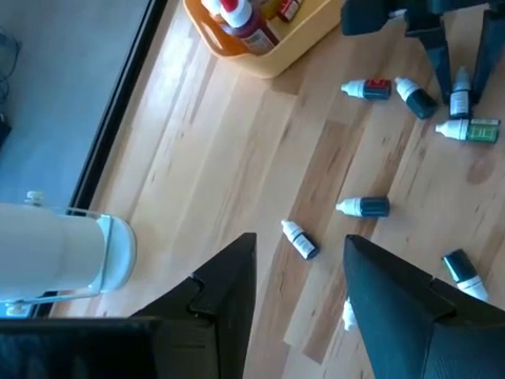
- lateral correction for the white-labelled bottle located at column 459, row 94: right
